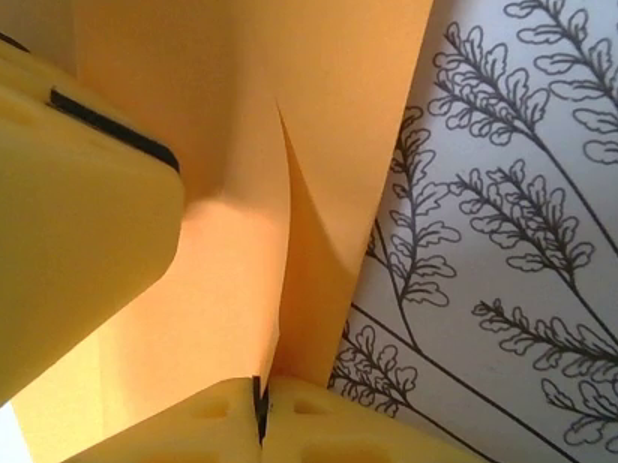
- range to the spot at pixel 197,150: 9.2 cm
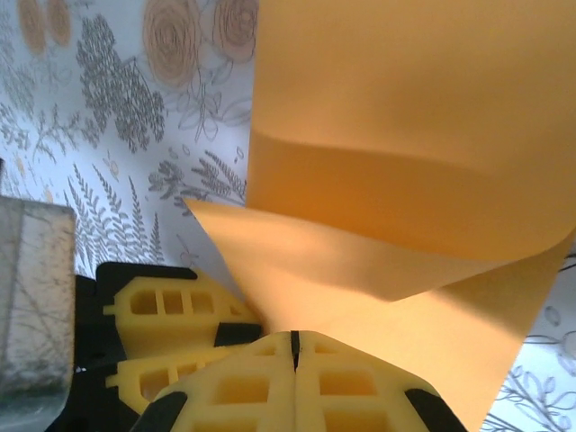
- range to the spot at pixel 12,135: 30.4 cm
